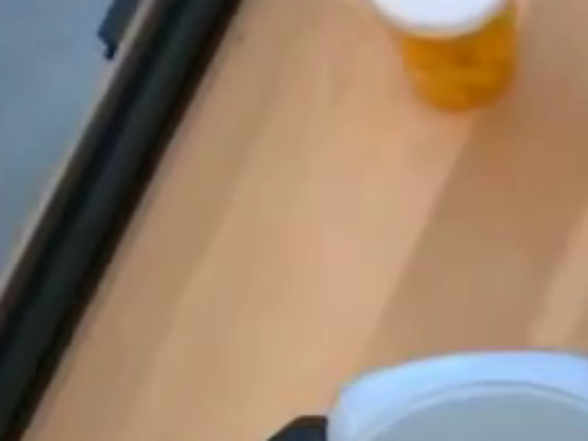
Guess how far the spot at (x=295, y=341) is from the lens. Report lengths in centimetres. Digits only.
Answer: 28.8
how about the black rail @ (x=78, y=238), is it farther than 50 cm from the camera
Answer: No.
Say the depth of the spot at (x=362, y=104). Report lengths in centimetres. Digits only.
Answer: 30.4
What's the z-distance of the spot at (x=429, y=228) from the camera? Report lengths in centimetres. Digits only.
Answer: 28.5
Tell me the distance between the camera and the spot at (x=158, y=181). Report lengths in centimetres. Digits only.
Answer: 31.9
